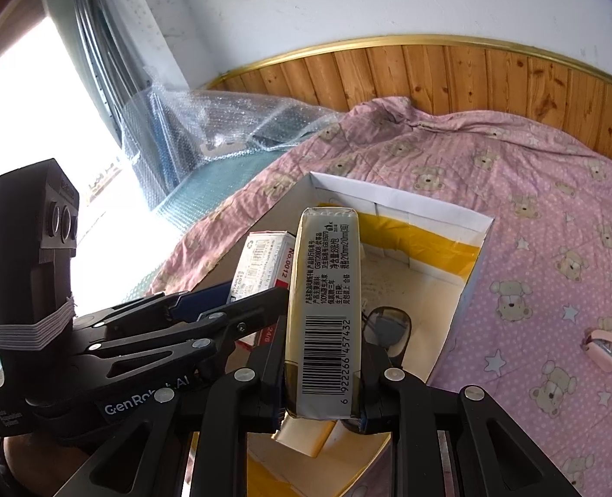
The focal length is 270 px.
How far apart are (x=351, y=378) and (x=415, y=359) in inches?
8.72

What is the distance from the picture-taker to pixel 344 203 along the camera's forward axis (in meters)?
0.323

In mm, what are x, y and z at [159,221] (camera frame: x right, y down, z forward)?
(-421, -79, 685)

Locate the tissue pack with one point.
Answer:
[325,314]

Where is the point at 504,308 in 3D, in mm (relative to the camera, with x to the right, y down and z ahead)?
(236, 70, 248)

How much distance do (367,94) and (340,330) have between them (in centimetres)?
67.0

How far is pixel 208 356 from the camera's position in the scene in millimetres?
82

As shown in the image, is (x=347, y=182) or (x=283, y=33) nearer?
(x=347, y=182)

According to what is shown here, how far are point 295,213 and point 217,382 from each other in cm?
27.2

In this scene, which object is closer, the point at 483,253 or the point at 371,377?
the point at 371,377

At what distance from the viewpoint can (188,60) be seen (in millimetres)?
670

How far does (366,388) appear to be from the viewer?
0.236 ft

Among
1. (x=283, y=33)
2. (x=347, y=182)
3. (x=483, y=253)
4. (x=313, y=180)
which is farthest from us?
(x=283, y=33)

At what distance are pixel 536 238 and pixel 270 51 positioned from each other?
79.3cm

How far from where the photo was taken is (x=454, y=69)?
1.319ft

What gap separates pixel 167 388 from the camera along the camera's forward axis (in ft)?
0.228

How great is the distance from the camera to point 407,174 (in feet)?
1.433

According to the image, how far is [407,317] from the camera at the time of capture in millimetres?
279
